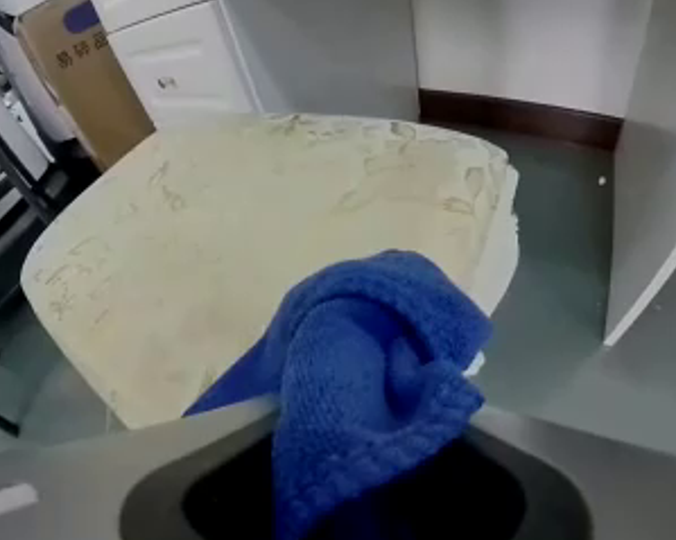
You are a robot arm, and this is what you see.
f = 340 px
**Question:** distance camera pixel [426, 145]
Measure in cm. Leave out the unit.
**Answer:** 19.5

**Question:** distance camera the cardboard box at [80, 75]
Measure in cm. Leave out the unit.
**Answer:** 71.4

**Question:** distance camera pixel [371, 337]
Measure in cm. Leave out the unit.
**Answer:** 9.6

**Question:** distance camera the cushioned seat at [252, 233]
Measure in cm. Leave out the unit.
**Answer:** 18.3

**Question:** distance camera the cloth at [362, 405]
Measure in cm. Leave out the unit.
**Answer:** 8.2

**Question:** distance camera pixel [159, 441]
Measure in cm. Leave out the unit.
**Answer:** 7.4

